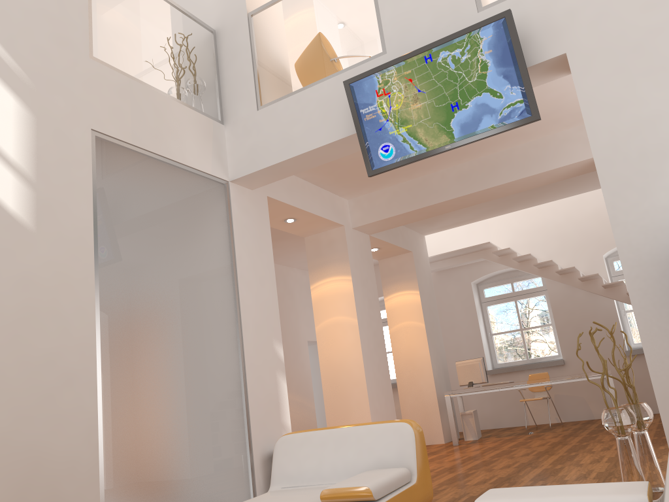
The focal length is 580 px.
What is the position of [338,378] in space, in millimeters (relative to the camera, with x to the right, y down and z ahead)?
(45, 1594, 7232)

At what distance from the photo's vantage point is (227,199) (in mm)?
5556

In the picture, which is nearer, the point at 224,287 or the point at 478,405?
the point at 224,287

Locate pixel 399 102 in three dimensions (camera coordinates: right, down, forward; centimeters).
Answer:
(51, -117, 457)

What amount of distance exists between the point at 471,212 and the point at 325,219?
2965mm

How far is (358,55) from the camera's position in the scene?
509cm

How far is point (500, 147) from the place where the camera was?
22.0 feet

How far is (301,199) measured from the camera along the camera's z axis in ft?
22.1

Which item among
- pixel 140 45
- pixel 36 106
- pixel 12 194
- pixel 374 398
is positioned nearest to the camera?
pixel 12 194

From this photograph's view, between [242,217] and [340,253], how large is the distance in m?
2.10

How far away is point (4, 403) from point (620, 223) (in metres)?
3.93

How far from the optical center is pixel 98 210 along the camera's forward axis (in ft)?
13.9

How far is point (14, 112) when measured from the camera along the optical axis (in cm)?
380

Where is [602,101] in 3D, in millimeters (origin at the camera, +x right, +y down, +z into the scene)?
(1836, -1022, 3966)

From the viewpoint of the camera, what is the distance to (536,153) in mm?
6599

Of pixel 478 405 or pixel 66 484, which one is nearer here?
pixel 66 484

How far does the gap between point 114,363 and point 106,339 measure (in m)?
0.18

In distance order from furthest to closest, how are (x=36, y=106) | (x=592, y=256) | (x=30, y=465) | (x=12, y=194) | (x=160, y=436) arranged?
(x=592, y=256) → (x=160, y=436) → (x=36, y=106) → (x=12, y=194) → (x=30, y=465)

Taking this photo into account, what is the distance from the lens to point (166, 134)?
501 cm

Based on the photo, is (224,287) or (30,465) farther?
(224,287)

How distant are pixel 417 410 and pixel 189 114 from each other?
5.81 meters

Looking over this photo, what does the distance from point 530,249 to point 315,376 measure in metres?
4.89

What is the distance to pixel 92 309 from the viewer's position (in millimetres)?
3955
